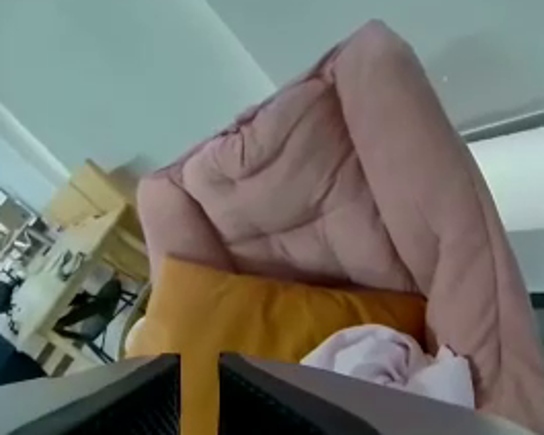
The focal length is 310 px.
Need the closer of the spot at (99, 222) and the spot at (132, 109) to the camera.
spot at (132, 109)

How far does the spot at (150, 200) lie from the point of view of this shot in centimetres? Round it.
68

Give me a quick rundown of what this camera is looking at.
The view is tilted, with a padded pink chair filling most of the frame. A mustard-yellow cushion or cloth and a crumpled pale pink cloth sit on it. The gripper shows at the bottom edge, and a cluttered wooden table is off to the left.

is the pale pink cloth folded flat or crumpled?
Crumpled up

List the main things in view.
A pink padded chair, a mustard-yellow cushion or cloth, a pale pink cloth, a wooden table with clutter and the dark gripper jaws.

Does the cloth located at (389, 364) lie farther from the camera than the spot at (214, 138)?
no

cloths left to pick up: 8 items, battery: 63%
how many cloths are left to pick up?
There are 8 items left to pick up.

